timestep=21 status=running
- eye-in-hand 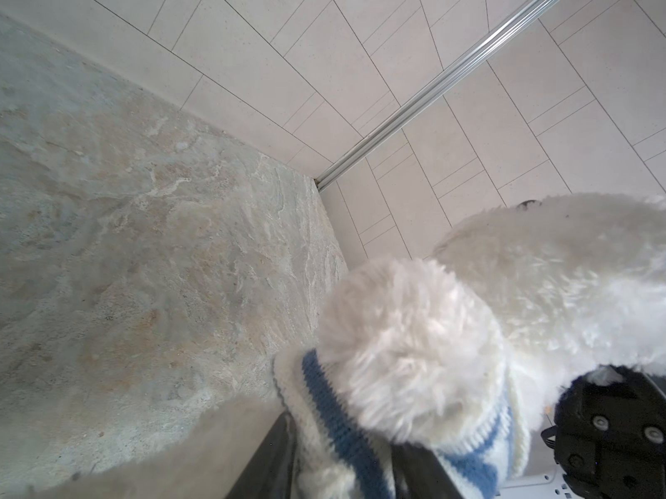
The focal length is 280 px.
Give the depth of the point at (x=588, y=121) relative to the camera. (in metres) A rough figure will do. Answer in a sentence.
The camera sees the point at (x=588, y=121) at a depth of 0.61 m.
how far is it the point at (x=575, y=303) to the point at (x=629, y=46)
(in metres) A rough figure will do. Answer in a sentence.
A string stretched from the point at (x=575, y=303) to the point at (x=629, y=46) would measure 0.83 m.
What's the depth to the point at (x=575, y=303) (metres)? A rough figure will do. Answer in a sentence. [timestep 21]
The point at (x=575, y=303) is at a depth of 0.10 m.
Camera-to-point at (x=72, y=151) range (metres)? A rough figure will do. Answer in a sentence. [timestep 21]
Judging by eye, the point at (x=72, y=151) is 0.37 m from the camera.
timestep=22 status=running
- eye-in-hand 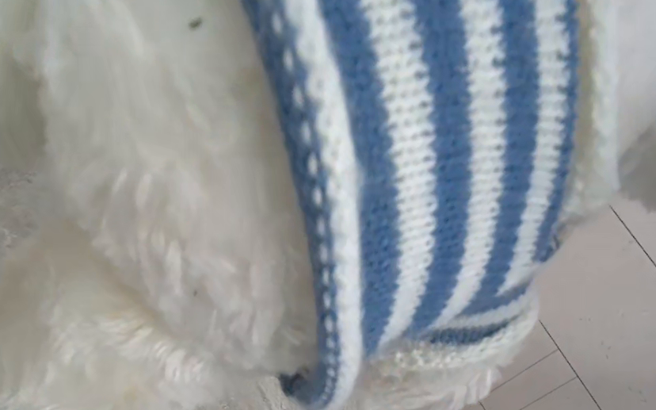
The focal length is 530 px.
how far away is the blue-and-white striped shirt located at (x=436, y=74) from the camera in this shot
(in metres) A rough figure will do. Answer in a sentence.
Relative to the camera, the blue-and-white striped shirt located at (x=436, y=74) sits at a depth of 0.09 m.
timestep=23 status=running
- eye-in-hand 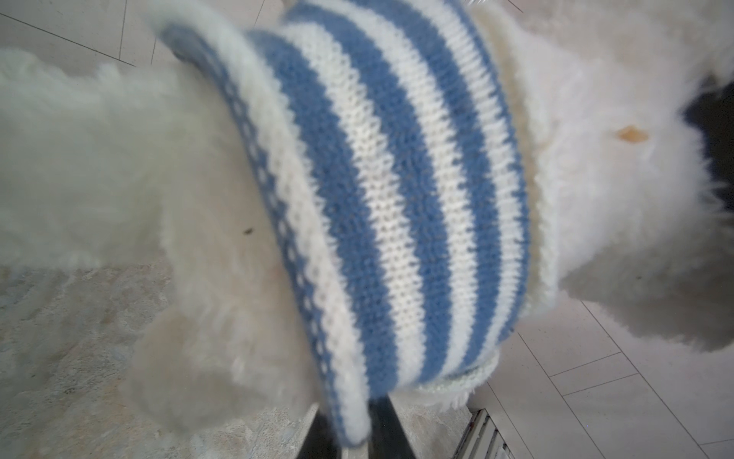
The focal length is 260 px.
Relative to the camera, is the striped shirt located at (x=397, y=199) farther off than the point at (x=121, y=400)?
no
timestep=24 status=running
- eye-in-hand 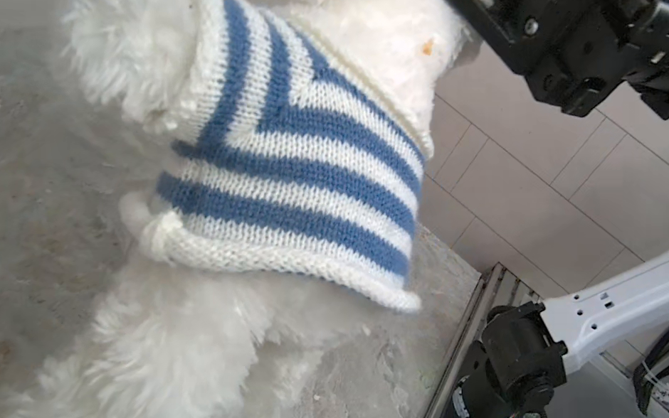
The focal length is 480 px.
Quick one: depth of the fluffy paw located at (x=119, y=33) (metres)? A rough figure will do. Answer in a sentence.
The distance between the lens and the fluffy paw located at (x=119, y=33) is 0.14 m.
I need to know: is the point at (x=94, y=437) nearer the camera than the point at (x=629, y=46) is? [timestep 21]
yes
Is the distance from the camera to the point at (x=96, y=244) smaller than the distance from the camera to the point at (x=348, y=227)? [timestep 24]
no
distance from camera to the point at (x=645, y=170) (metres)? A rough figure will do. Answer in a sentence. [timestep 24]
The point at (x=645, y=170) has a depth from the camera of 0.67 m.
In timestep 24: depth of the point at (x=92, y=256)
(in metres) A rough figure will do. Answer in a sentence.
Along the camera's viewing axis, the point at (x=92, y=256) is 0.51 m out.
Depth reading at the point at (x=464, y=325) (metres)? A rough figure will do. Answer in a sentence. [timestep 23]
The z-distance from the camera to the point at (x=464, y=325) is 0.06 m.
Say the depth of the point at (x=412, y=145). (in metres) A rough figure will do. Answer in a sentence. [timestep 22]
The distance from the camera to the point at (x=412, y=145) is 0.09 m.
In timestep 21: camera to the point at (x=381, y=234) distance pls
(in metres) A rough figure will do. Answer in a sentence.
The z-distance from the camera to the point at (x=381, y=234) is 0.84 m.
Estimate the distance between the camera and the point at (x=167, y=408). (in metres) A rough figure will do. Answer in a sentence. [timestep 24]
Seen from the camera, the point at (x=167, y=408) lies at a depth of 0.15 m.
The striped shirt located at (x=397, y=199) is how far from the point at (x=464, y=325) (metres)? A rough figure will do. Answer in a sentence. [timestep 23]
distance from the point at (x=464, y=325) to the striped shirt located at (x=397, y=199) is roughly 0.04 m
